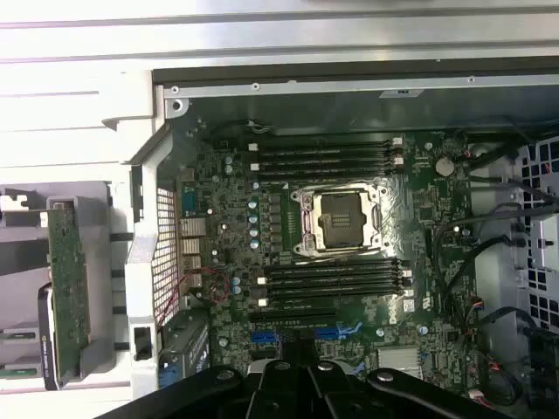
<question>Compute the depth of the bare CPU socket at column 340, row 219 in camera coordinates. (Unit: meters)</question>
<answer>0.359</answer>
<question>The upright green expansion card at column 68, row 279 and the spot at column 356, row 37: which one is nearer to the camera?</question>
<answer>upright green expansion card at column 68, row 279</answer>
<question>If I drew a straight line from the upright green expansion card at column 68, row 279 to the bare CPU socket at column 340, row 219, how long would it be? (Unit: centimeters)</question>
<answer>26.8</answer>
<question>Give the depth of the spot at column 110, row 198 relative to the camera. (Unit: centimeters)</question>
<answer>37.6</answer>
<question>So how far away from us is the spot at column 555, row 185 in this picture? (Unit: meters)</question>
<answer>0.329</answer>
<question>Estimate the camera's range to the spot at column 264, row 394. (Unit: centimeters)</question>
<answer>8.8</answer>
